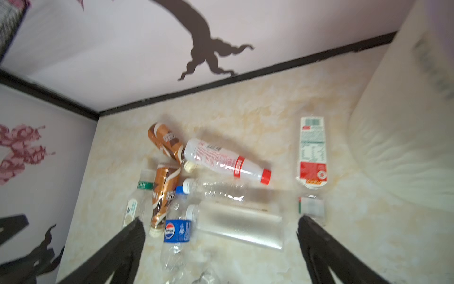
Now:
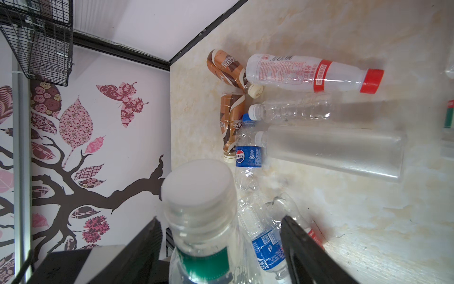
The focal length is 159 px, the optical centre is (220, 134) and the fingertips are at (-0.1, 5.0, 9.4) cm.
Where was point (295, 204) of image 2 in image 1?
[218, 279]
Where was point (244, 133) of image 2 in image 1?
[176, 204]
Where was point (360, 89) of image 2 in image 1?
[260, 180]
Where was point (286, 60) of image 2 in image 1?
[216, 151]
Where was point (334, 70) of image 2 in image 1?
[246, 165]
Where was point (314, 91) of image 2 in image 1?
[233, 177]
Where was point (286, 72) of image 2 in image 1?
[216, 160]
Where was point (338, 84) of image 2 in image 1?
[248, 176]
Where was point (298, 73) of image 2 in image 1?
[224, 162]
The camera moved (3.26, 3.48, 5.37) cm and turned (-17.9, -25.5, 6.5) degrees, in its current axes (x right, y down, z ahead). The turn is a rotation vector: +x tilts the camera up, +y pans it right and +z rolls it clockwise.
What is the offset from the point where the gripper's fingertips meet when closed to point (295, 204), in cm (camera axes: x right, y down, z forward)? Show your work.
In image 1: (218, 279)
Lens distortion: small
With the camera's turn undone = (218, 279) rotated by (17.9, 25.5, -6.5) degrees = (299, 212)
Parallax in y = 212 - 204 = 8 px, too small to triangulate
Depth by eye ~ 30.3 cm
Right of the camera ~ 14.3 cm
Down from the camera ~ 12.5 cm
Offset = (right, down, depth) - fingertips = (14.3, 12.5, 30.3) - (-0.1, 5.0, 9.4) = (14.4, 7.5, 20.9) cm
Would the fingertips close on that exact spot? no
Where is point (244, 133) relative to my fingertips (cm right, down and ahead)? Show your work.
In image 1: (176, 204)
Lens distortion: small, but non-square pixels can throw off triangulation
Depth by eye ~ 35.3 cm
Right of the camera ~ 5.3 cm
Down from the camera ~ -0.4 cm
Offset = (right, down, depth) - fingertips = (5.3, -0.4, 35.3) - (-0.1, 5.0, 9.4) = (5.4, -5.4, 25.9) cm
Would the fingertips close on that exact spot? no
